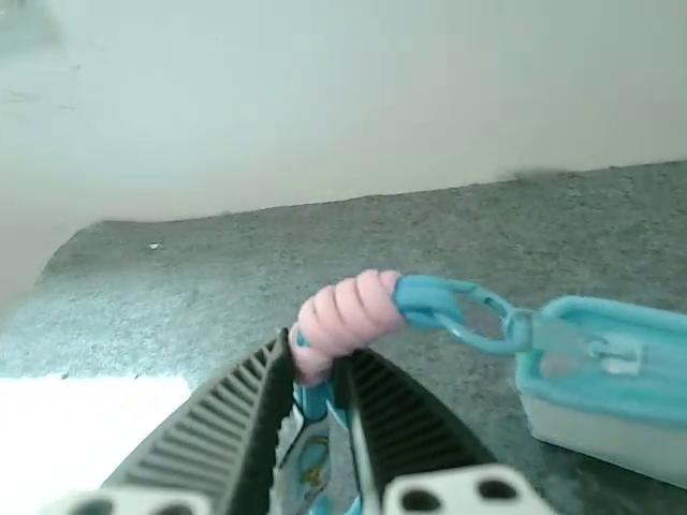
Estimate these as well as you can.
Query: Need depth of pixel [206, 220] from the camera. (in mm)
Result: 526 mm
Query: Need depth of pixel [136, 354] from the camera. (in mm)
Result: 413 mm
Query: Need depth of pixel [74, 219] from the camera. (in mm)
Result: 653 mm
Query: Need depth of pixel [288, 224] from the camera. (in mm)
Result: 480 mm
Query: Need depth of pixel [213, 466] from the camera. (in mm)
Result: 81 mm
Query: Need depth of pixel [116, 210] from the camera. (in mm)
Result: 628 mm
Query: Measure how far pixel [213, 466] and pixel [74, 219] are from each other. (in mm)
Result: 670 mm
